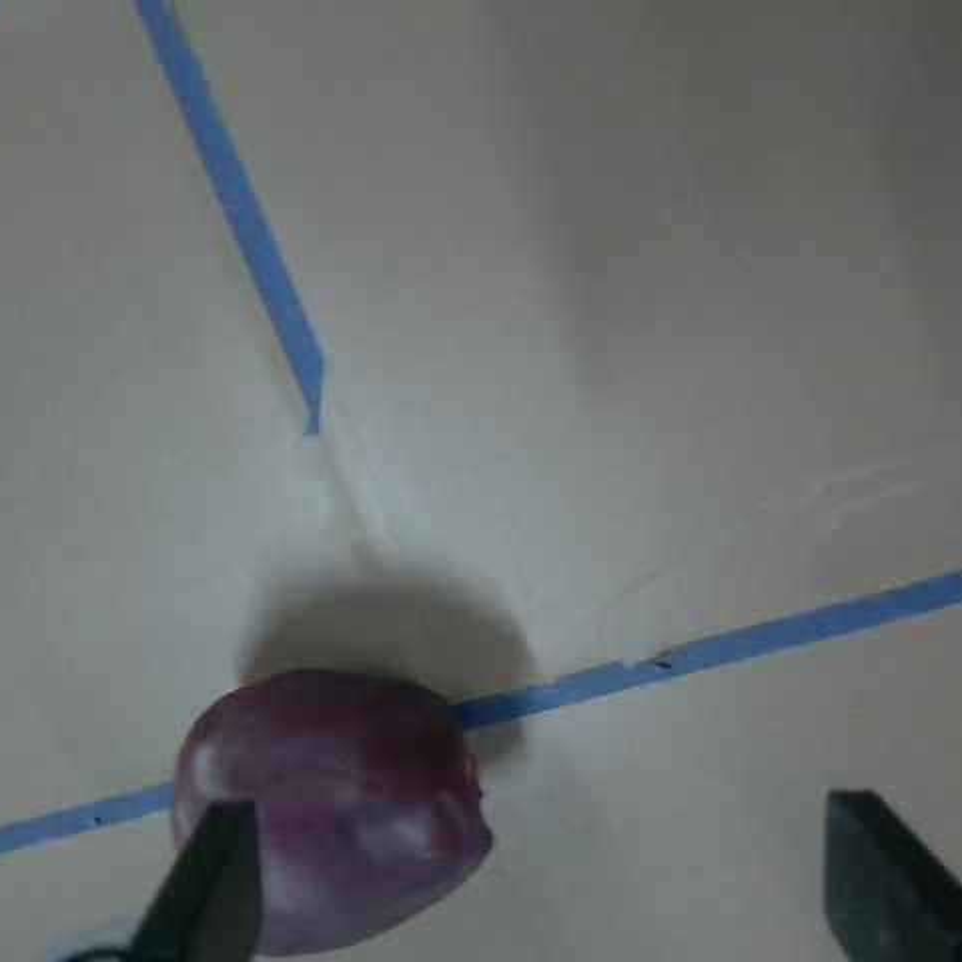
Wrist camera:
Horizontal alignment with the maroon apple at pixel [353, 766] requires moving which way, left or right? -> Left
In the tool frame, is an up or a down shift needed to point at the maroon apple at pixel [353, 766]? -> Down
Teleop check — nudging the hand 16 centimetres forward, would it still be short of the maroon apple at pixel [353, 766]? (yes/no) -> No
